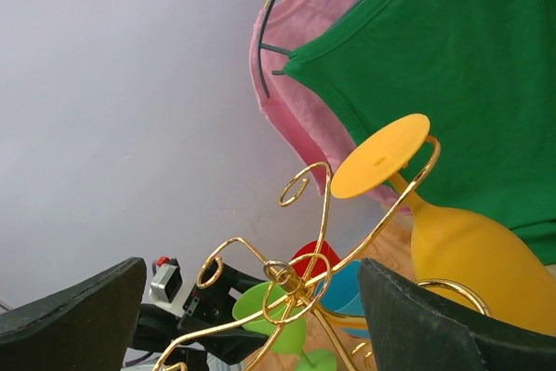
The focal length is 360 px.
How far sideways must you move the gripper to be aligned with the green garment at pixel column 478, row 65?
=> 259 mm to the right.
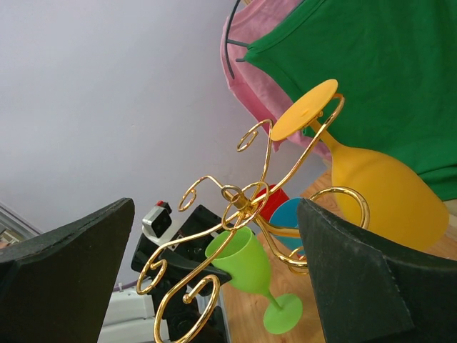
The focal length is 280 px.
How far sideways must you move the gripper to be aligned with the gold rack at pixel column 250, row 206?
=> 28 mm to the right.
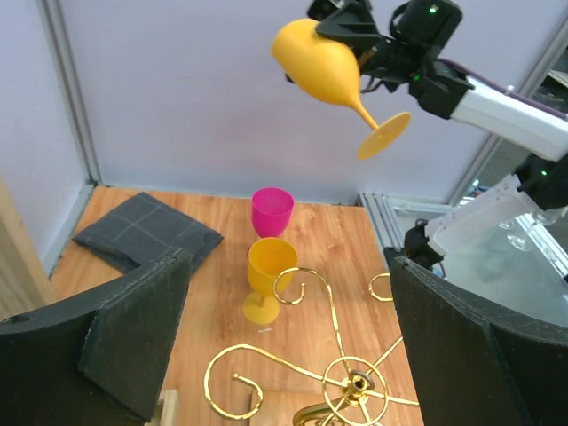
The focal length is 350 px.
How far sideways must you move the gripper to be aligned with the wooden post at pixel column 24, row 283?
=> 208 mm to the left.
